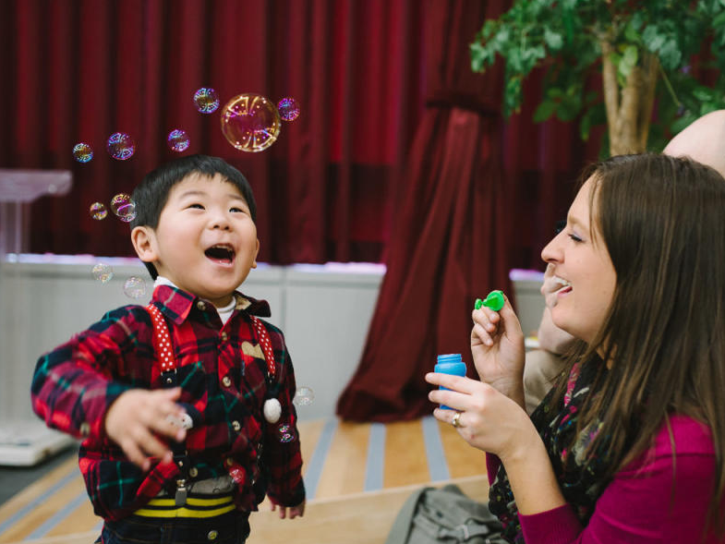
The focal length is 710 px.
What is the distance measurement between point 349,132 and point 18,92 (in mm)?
1393

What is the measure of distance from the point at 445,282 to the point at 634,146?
831 mm

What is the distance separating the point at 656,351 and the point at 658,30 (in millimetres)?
1303

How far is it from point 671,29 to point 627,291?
1.26 m

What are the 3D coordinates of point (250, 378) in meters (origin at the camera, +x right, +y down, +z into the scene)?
(-0.16, 0.15, 1.00)

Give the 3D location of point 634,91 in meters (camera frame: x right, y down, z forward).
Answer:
(0.79, -0.52, 2.05)

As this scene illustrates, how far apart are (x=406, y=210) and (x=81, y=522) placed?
1493mm

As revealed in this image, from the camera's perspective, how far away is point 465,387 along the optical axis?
0.92 meters

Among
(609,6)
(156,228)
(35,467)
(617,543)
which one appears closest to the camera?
(617,543)

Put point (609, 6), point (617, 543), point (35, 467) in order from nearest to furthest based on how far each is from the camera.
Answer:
point (617, 543), point (609, 6), point (35, 467)

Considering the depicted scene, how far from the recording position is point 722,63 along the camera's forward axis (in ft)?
6.47

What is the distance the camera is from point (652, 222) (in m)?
0.90

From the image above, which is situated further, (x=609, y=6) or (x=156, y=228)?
(x=609, y=6)

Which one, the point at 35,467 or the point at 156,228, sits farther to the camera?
the point at 35,467

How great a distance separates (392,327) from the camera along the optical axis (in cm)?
263

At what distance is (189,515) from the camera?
0.95 m

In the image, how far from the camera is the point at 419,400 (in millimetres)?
2627

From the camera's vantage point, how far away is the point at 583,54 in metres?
2.14

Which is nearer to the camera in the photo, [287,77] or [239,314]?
[239,314]

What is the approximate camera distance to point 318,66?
2798 millimetres

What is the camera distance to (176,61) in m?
2.90

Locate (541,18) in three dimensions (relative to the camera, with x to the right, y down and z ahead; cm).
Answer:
(52, -73, 204)

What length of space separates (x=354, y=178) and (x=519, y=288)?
811 mm
